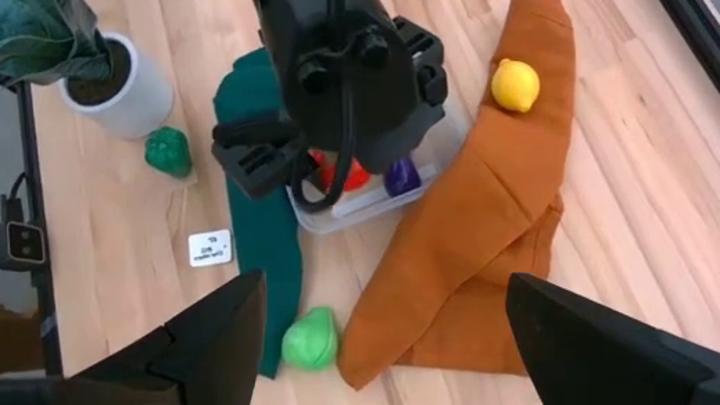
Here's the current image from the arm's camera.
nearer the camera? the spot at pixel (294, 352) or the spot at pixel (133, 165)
The spot at pixel (294, 352).
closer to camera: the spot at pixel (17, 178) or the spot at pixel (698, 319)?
The spot at pixel (698, 319).
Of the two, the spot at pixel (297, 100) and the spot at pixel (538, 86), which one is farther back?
The spot at pixel (538, 86).
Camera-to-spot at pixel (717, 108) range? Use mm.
450 mm.
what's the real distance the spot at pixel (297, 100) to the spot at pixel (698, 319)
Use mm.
414 mm.
